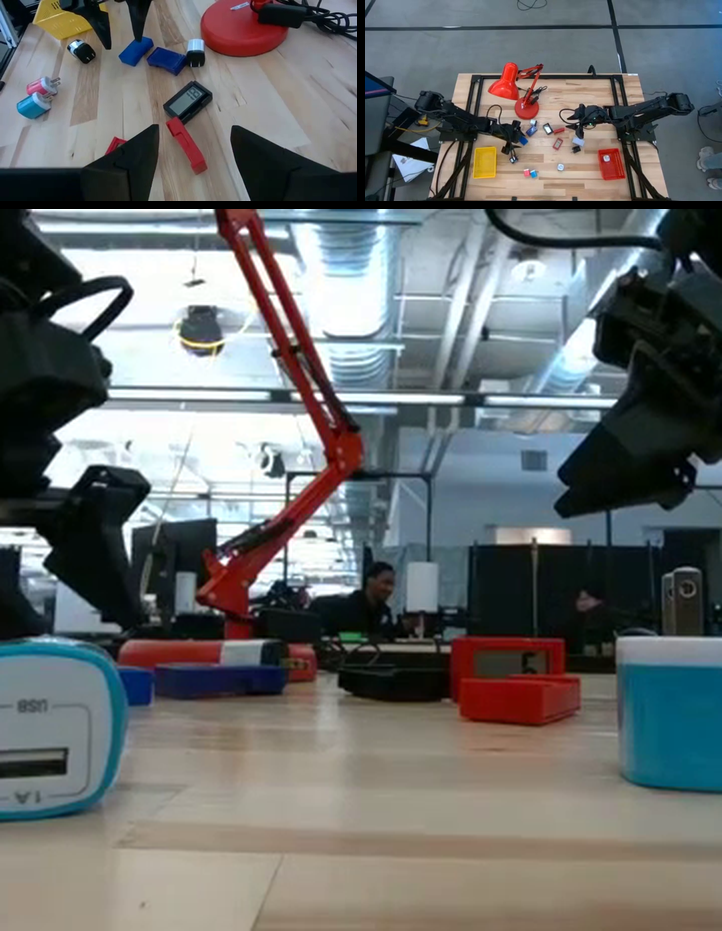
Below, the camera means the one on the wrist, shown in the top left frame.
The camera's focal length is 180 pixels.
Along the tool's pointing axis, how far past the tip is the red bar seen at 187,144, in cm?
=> 7.0cm
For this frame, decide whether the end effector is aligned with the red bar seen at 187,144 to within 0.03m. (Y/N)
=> N
